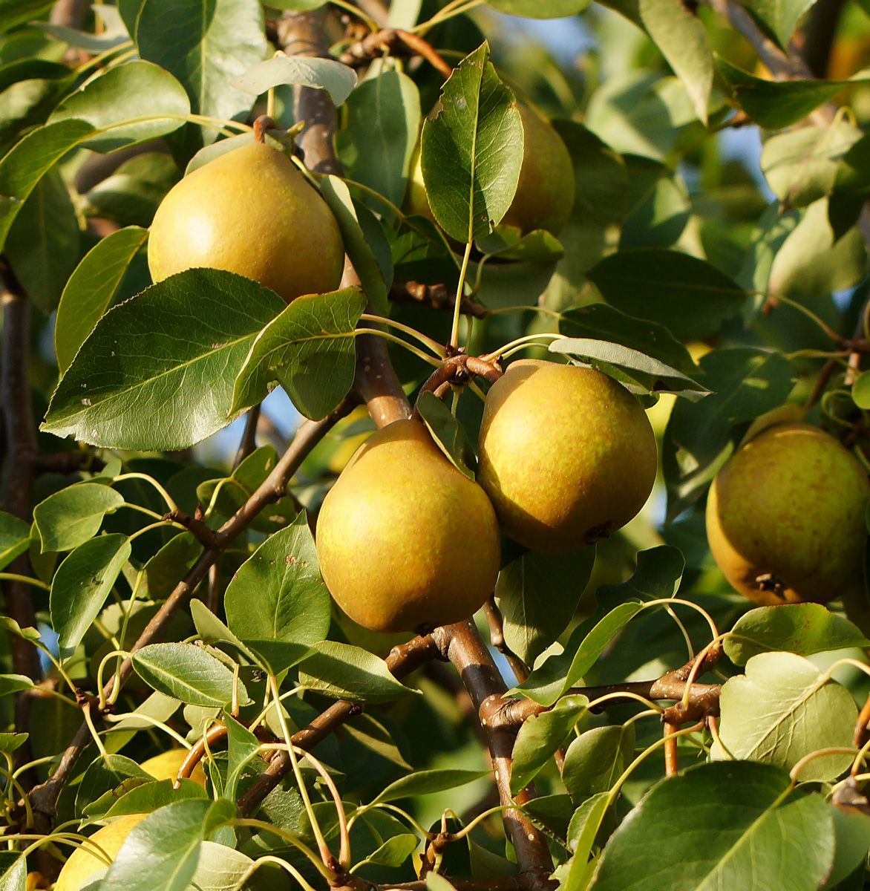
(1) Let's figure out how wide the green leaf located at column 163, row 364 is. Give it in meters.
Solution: 0.055 meters.
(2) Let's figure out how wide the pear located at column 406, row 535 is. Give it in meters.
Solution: 0.070 meters.
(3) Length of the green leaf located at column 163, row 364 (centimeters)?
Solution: 8.9 centimeters.
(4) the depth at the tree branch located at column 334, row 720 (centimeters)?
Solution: 59.3 centimeters.
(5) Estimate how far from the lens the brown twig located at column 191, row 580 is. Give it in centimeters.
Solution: 65.1 centimeters.
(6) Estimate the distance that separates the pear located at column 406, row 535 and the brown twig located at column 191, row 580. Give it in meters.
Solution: 0.155 meters.
